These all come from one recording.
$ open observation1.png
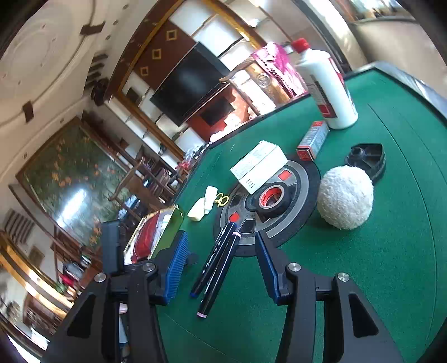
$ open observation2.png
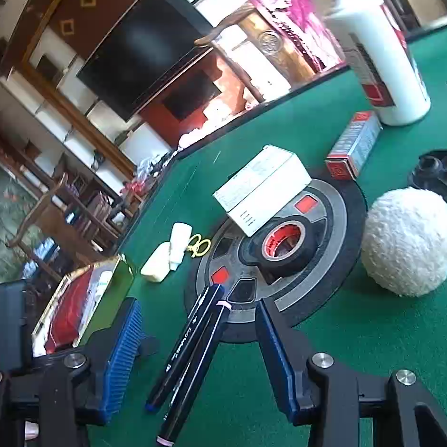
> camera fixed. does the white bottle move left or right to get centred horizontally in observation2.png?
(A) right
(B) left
B
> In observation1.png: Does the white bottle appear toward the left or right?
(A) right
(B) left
A
